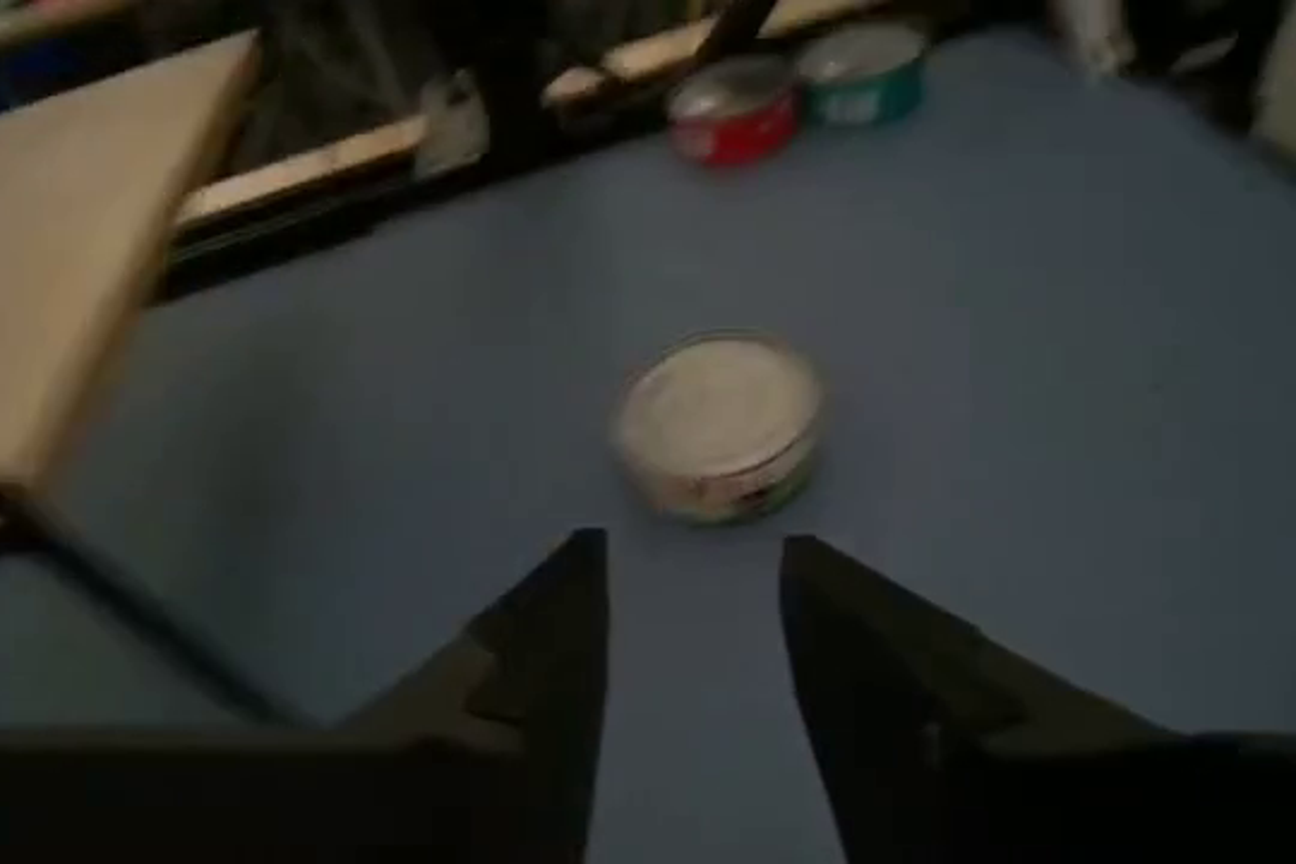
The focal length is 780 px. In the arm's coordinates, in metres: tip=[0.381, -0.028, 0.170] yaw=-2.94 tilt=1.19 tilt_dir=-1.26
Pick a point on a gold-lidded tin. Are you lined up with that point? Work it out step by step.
Gold-lidded tin: at (716, 421)
Going straight down, the gripper lands: below the picture
Gap right in the picture ≈ -0.006 m
Gap up in the picture ≈ 0.174 m
Picture right, in the arm's axes = (cos(yaw), sin(yaw)) = (cos(-2.94), sin(-2.94)) = (-0.980, -0.200)
Picture up, in the arm's axes = (-sin(yaw), cos(yaw)) = (0.200, -0.980)
Move = gap right × picture right + gap up × picture up = -0.006 × (-0.980, -0.200) + 0.174 × (0.200, -0.980) = (0.041, -0.169) m
Target = tip + move = (0.381, -0.028) + (0.041, -0.169) = (0.422, -0.197) m
Distance to move = √(0.041² + (-0.169)²) = 0.174 m
Lined up (within 0.02 m)? 0.174 ≥ 0.02, so no
